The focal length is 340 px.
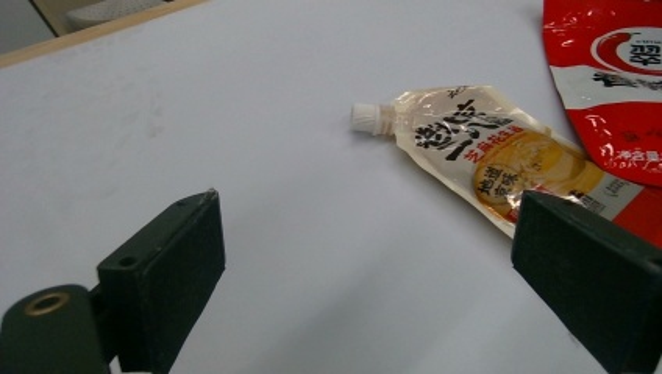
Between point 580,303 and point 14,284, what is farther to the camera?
point 14,284

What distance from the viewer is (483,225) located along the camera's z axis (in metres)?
0.177

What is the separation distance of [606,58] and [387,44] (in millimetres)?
169

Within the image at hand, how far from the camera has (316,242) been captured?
17.7cm

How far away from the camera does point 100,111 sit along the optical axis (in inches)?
10.23

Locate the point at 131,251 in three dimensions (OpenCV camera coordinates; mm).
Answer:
(-39, 13, 66)

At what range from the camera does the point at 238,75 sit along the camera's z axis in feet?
0.919

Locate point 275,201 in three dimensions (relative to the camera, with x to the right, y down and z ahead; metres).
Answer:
(-0.032, 0.008, 0.195)

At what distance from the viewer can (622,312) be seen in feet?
0.204

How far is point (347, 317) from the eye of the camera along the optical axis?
0.152m

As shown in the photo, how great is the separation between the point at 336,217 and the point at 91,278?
0.425 ft

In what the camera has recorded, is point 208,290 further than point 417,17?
No

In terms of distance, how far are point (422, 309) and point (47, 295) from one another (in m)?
0.134

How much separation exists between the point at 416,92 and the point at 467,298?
143 millimetres

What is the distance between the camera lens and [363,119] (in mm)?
214

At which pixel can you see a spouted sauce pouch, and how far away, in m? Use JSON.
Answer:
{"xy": [491, 156], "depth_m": 0.185}

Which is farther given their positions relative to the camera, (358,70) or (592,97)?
(358,70)

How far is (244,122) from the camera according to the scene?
0.792ft
